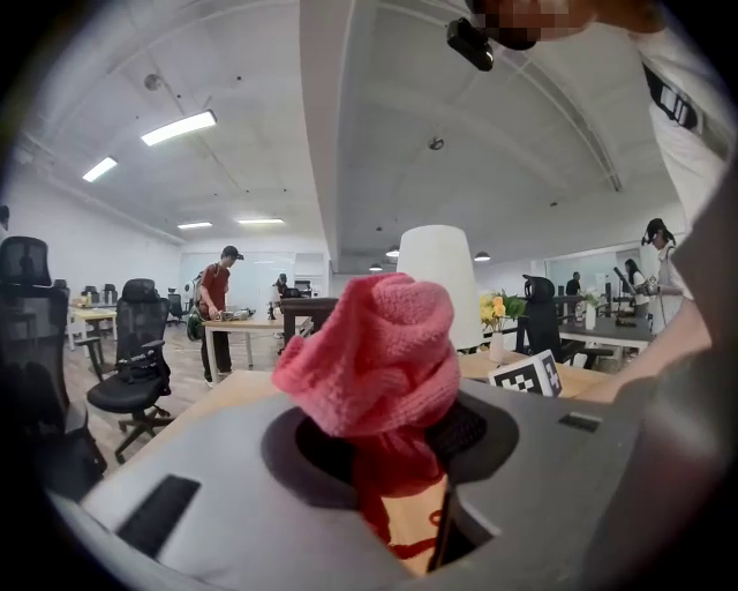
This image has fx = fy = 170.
Question: distance from camera to the spot at pixel x=367, y=131 in m? Reply in plain English.
Answer: The depth of the spot at pixel x=367, y=131 is 2.03 metres.

Question: Assess if the spot at pixel x=288, y=214 is at a larger distance from the camera than the spot at pixel x=462, y=163.
Answer: Yes

Question: What's the camera depth reading for the spot at pixel x=325, y=279 in m? Reply in plain English.
Answer: The camera sees the spot at pixel x=325, y=279 at a depth of 4.80 metres.

Question: What is the depth value of the spot at pixel x=264, y=227 in m? Reply in plain English.
Answer: The estimated depth of the spot at pixel x=264, y=227 from the camera is 4.28 metres.

Question: Need depth of the spot at pixel x=317, y=264 from the camera. Give it in m. Reply in plain English.
Answer: The spot at pixel x=317, y=264 is at a depth of 4.99 metres.

Question: What's the range from the camera to the spot at pixel x=266, y=322 in m? Reply in plain English.
Answer: The spot at pixel x=266, y=322 is at a depth of 1.50 metres.

Question: Next, the distance between the spot at pixel x=264, y=227 and the spot at pixel x=288, y=214. Give it in m. Reply in plain English.
Answer: Straight-line distance, the spot at pixel x=264, y=227 to the spot at pixel x=288, y=214: 0.81 metres.

Question: Between the spot at pixel x=367, y=131 and the spot at pixel x=317, y=264, how far is it in m? Reply in plain English.
Answer: The 3D distance between the spot at pixel x=317, y=264 and the spot at pixel x=367, y=131 comes to 3.76 metres.

